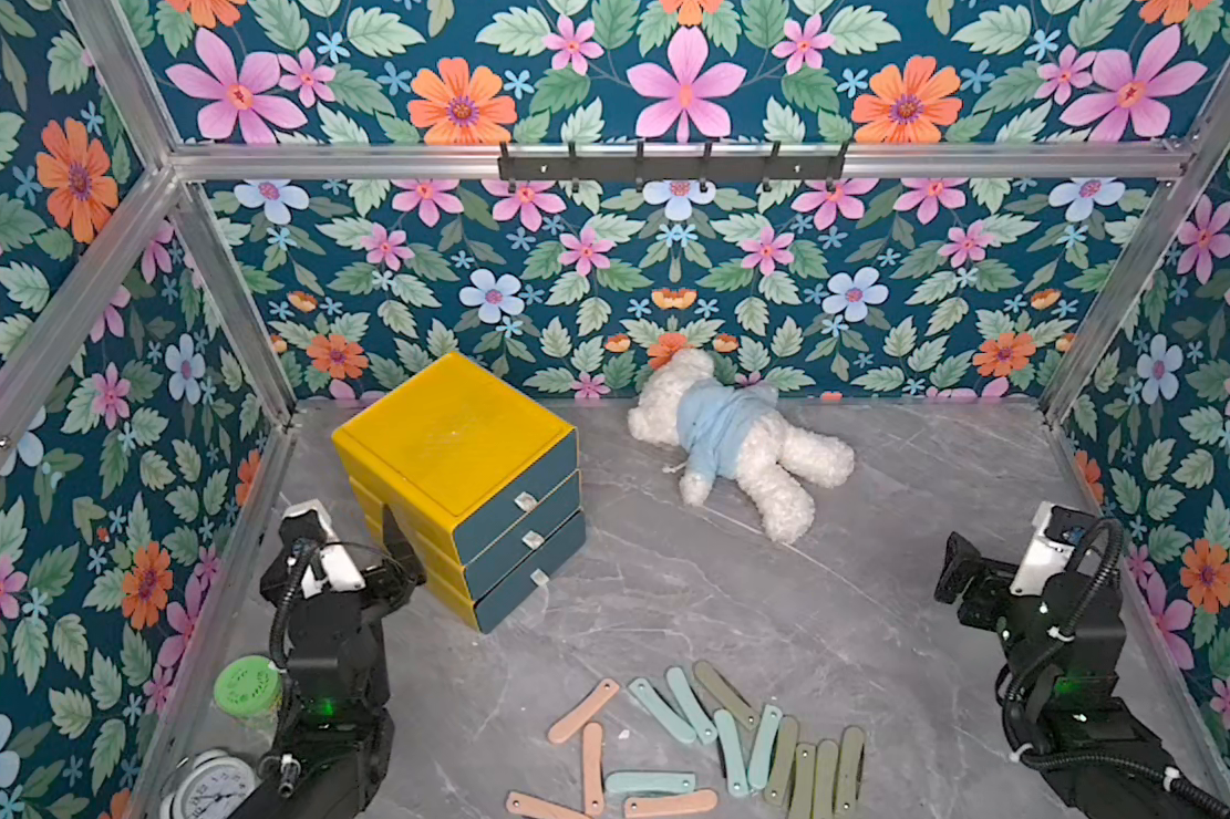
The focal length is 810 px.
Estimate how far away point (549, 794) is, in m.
0.865
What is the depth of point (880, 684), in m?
0.944
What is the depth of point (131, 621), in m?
0.923
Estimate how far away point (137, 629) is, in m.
0.931
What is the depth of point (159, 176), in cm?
92.7
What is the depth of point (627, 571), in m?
1.045
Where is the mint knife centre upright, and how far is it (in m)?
(736, 776), 0.868 m
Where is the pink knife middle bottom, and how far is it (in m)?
(636, 807), 0.851 m
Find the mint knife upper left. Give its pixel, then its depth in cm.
(655, 706), 92.1 cm
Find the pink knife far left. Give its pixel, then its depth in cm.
(527, 806), 85.3 cm
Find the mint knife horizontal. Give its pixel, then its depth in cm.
(618, 785), 86.8 cm
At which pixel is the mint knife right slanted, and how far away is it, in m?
(767, 736), 0.896 m
